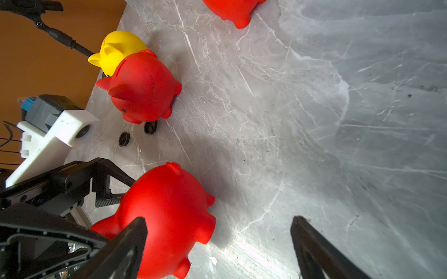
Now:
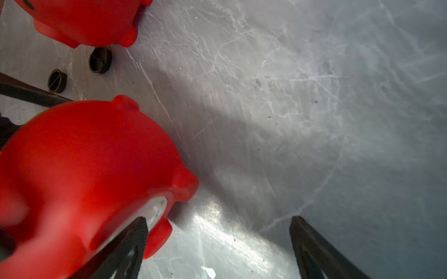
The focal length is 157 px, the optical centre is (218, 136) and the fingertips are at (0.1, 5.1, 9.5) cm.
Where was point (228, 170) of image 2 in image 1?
[222, 193]
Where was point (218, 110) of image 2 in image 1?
[217, 156]
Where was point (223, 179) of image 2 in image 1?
[220, 198]
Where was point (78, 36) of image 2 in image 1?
[141, 118]
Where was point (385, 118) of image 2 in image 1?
[302, 160]
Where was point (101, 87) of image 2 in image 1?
[150, 142]
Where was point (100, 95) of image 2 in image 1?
[150, 147]
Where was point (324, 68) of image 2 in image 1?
[271, 132]
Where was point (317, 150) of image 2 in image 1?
[270, 179]
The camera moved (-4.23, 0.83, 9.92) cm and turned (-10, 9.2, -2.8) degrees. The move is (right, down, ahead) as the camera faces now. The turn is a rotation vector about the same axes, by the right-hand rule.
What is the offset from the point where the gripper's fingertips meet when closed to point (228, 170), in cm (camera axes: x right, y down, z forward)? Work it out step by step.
In image 1: (222, 193)
Lens distortion: small
With the camera's turn undone = (222, 193) rotated by (10, -9.2, 2.8) degrees = (195, 163)
Shift in x = 195 − 228 = -33 px
Pixels from centre = 195 − 218 = -23 px
Depth = (focal length × move right − pixels from centre × move ahead) ÷ shift = (157 × (-4.23) − (-23) × 9.92) ÷ (-33) = (-664.11 − (-228.16)) ÷ (-33) = -435.95 ÷ (-33) = 13.2 cm
Right of the camera ≈ 0.8 cm
Down from the camera ≈ 2.7 cm
From the fingertips = (right, down, depth) − fingertips = (0.8, 2.7, 13.2) − (0.1, 5.1, 9.5) = (0.7, -2.4, 3.7) cm
Would the fingertips close on that exact spot? no
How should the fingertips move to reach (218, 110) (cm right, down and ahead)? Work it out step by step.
In image 1: (217, 156)
Lens distortion: small
With the camera's turn undone = (217, 156) rotated by (10, -9.2, 2.8) degrees = (191, 128)
Shift in x = 191 − 218 = -27 px
Pixels from centre = 191 − 218 = -27 px
Depth = (focal length × move right − pixels from centre × move ahead) ÷ shift = (157 × (-4.23) − (-27) × 9.92) ÷ (-27) = (-664.11 − (-267.84)) ÷ (-27) = -396.27 ÷ (-27) = 14.7 cm
Right of the camera = (x − centre x) × depth ÷ focal length = (218 − 218) × 14.7 ÷ 157 = 0.0 cm
Down from the camera = (y − centre y) × depth ÷ focal length = (110 − 136) × 14.7 ÷ 157 = -2.4 cm
From the fingertips = (right, down, depth) − fingertips = (0.0, -2.4, 14.7) − (0.1, 5.1, 9.5) = (-0.1, -7.5, 5.2) cm
Would the fingertips close on that exact spot? no
